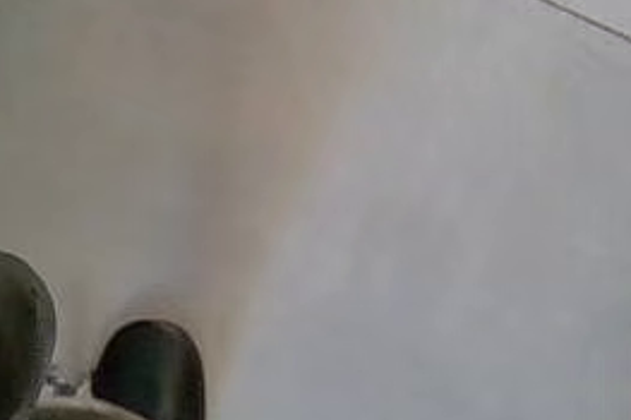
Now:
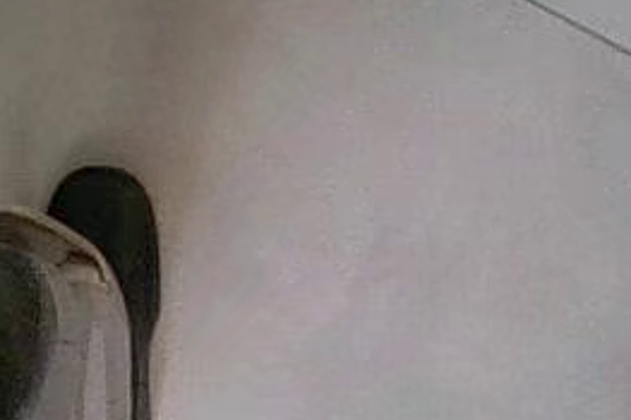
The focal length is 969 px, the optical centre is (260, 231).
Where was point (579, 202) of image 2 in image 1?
[568, 172]
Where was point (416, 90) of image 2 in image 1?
[403, 69]
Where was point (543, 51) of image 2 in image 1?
[522, 29]
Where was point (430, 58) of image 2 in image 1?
[415, 40]
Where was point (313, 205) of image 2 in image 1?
[311, 183]
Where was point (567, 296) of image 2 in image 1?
[564, 264]
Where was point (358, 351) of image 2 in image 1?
[363, 327]
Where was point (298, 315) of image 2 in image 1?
[302, 293]
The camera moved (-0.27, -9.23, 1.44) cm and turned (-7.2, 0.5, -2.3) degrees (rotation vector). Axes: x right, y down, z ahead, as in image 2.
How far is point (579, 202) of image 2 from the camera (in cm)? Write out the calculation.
In image 1: (568, 172)
Lens distortion: small
Corrected for the turn = (568, 172) rotated by (7.2, -0.5, 2.3) degrees = (568, 61)
Parallax in y = 61 - 202 = -141 px
Pixels from centre = 61 - 231 = -170 px
Depth = (focal length × move down - pixels from centre × move ahead) / parallax = (969 × (-9.23) - (-170) × 1.44) / (-141) = (-8943.87 - (-244.8)) / (-141) = -8699.07 / (-141) = 61.7 cm
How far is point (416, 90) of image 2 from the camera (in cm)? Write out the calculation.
In image 1: (403, 69)
Lens distortion: small
Corrected for the turn = (403, 69) rotated by (7.2, -0.5, 2.3) degrees = (407, -53)
Parallax in y = -53 - 90 = -143 px
Pixels from centre = -53 - 231 = -284 px
Depth = (focal length × move down - pixels from centre × move ahead) / parallax = (969 × (-9.23) - (-284) × 1.44) / (-143) = (-8943.87 - (-408.96)) / (-143) = -8534.91 / (-143) = 59.7 cm
